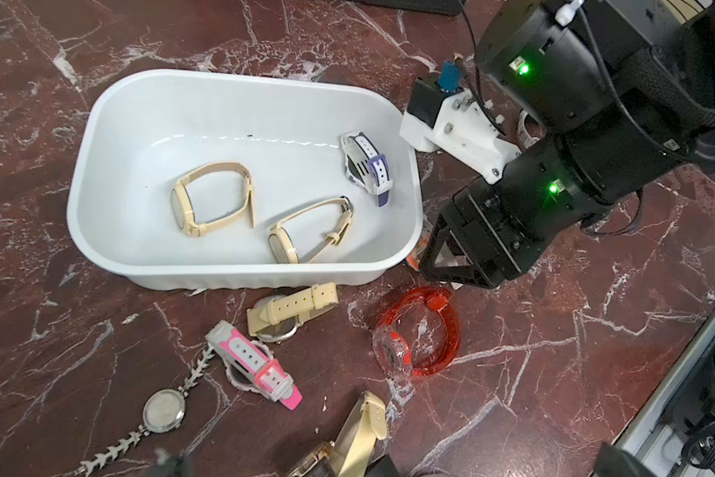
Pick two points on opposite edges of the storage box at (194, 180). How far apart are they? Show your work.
Physical span ≈ 25.6 cm
Opposite edges: (72, 180), (420, 180)
Span in the image = 420 − 72 = 348 px
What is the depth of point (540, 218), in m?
0.273
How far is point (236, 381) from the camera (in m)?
0.308
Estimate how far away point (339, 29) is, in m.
0.496
